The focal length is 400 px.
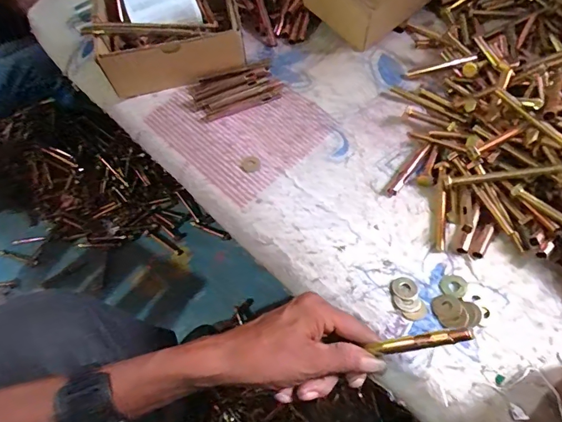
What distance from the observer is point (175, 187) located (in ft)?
3.463

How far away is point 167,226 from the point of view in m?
1.016

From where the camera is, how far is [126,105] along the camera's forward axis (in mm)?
559

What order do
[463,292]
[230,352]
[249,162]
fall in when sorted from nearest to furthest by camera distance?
[230,352] → [463,292] → [249,162]

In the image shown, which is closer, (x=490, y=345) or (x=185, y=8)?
(x=490, y=345)

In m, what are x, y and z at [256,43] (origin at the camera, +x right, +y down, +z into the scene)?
(-0.035, -0.246, 0.592)

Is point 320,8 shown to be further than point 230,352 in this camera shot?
Yes

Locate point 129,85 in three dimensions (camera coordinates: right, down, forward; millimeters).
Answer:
(-201, -166, 536)

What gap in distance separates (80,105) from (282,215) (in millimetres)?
717

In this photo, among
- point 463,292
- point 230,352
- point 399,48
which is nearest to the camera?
point 230,352

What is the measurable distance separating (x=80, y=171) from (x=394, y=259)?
0.843 meters

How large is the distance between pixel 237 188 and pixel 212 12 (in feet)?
0.905

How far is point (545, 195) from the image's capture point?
1.382 ft

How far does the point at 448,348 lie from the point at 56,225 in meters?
0.971

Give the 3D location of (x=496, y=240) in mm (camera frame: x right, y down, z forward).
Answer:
(222, 31, 416)

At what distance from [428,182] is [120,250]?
2.539 feet

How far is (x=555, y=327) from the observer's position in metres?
0.370

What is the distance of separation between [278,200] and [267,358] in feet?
0.648

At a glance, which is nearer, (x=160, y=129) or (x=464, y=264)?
(x=464, y=264)

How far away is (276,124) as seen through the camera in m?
0.511

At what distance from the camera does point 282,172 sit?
0.476 m

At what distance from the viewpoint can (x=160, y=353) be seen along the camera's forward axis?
0.312m

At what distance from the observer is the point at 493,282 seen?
395 millimetres
